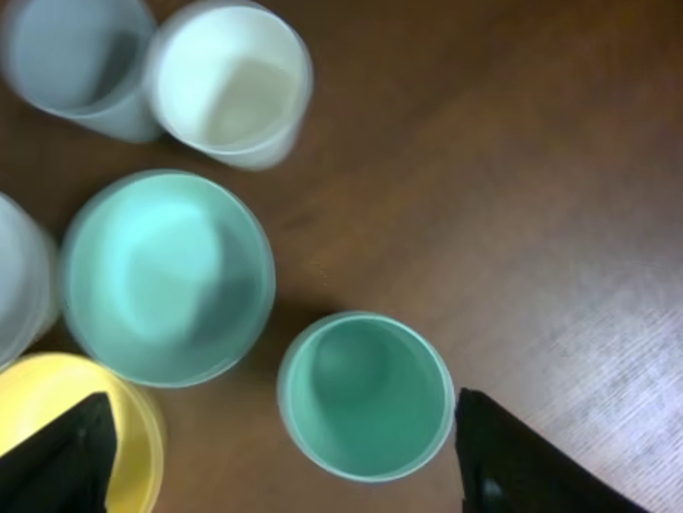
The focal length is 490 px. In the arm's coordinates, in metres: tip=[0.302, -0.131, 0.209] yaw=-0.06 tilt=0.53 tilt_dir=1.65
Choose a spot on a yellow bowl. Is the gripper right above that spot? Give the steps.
Yellow bowl: at (17, 401)
Spot straight below the gripper: (303, 328)
Offset right in the image ≈ -0.180 m
Offset up in the image ≈ -0.047 m
Image right, in the arm's axes = (cos(yaw), sin(yaw)) = (cos(-0.06), sin(-0.06)) = (0.998, -0.060)
Image up, in the arm's axes = (-sin(yaw), cos(yaw)) = (0.060, 0.998)
Move = offset right * image right + offset up * image up = -0.180 * (0.998, -0.060) + (-0.047) * (0.060, 0.998) = (-0.182, -0.036) m
Goal = tip + move = (0.302, -0.131) + (-0.182, -0.036) = (0.120, -0.167) m
Length of the move = sqrt((-0.182)^2 + (-0.036)^2) = 0.186 m
Lined up (within 0.02 m)? 0.186 >= 0.02, so no
